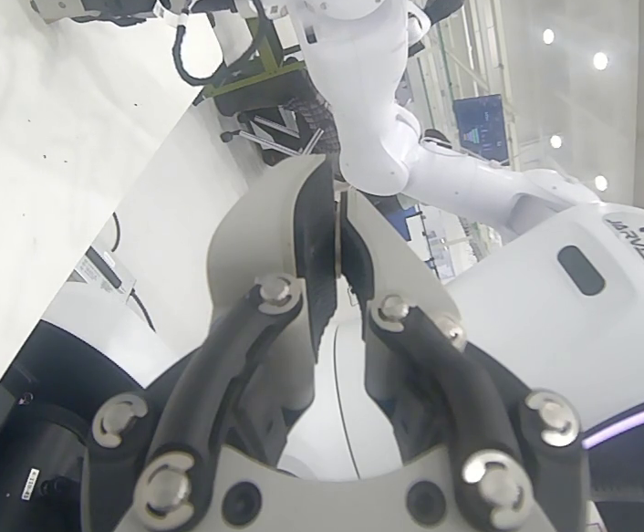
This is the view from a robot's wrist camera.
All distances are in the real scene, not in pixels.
how far is it pixel (256, 307) to pixel (280, 128) 2.52m
Find the depth of pixel (256, 307). 0.09m
camera to pixel (574, 390) distance pls 0.36m
Estimate how far from the lens pixel (557, 328) is. 0.39m
Of pixel (181, 204) and pixel (280, 128), which has the smaller depth? pixel (181, 204)
What's the distance from my viewpoint to pixel (233, 99)? 2.19m
From the camera, how far is pixel (599, 157)? 4.65m
What's the length of the vector from pixel (574, 390) to pixel (181, 204)? 1.64m
